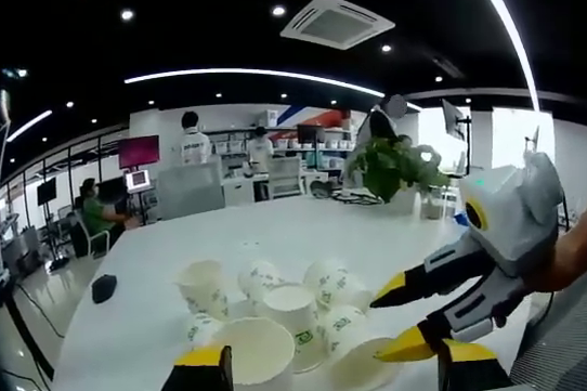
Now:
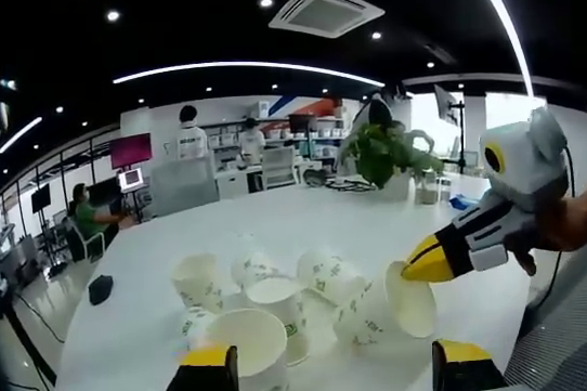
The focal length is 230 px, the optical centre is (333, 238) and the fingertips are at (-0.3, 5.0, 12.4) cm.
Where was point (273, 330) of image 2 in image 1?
[280, 340]
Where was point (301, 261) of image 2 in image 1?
[308, 273]
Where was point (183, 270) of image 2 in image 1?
[189, 275]
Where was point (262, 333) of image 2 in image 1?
[268, 342]
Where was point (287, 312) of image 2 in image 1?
[295, 323]
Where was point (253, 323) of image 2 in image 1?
[260, 332]
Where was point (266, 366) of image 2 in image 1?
[273, 375]
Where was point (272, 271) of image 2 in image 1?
[279, 281]
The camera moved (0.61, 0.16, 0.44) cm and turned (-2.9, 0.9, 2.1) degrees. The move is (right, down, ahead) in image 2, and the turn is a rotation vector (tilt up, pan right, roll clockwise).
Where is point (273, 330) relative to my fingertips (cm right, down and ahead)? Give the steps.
Match in image 1: (280, 340)
Lens distortion: small
Corrected for the turn = (280, 340) rotated by (2.9, -0.9, -2.1) degrees = (281, 329)
Parallax in x = 281 − 273 = 8 px, too small to triangulate
Depth by eye ≈ 16.7 cm
Right of the camera ≈ -4.8 cm
Down from the camera ≈ 7.3 cm
From the fingertips = (right, down, depth) − fingertips = (-4.8, 7.3, 16.7) − (-0.3, 5.0, 12.4) = (-4.5, 2.3, 4.3) cm
Would closing now pinch that exact spot? no
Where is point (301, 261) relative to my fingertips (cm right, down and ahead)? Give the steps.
Match in image 1: (308, 273)
Lens distortion: small
Corrected for the turn = (308, 273) rotated by (2.9, -0.9, -2.1) degrees = (306, 262)
Parallax in x = 306 − 301 = 5 px, too small to triangulate
Depth by eye ≈ 32.3 cm
Right of the camera = (x − centre x) × depth / focal length = (301 − 333) × 32.3 / 230 = -4.5 cm
Down from the camera = (y − centre y) × depth / focal length = (261 − 238) × 32.3 / 230 = 3.2 cm
From the fingertips = (right, down, depth) − fingertips = (-4.5, 3.2, 32.3) − (-0.3, 5.0, 12.4) = (-4.2, -1.8, 19.9) cm
Would closing now pinch that exact spot? no
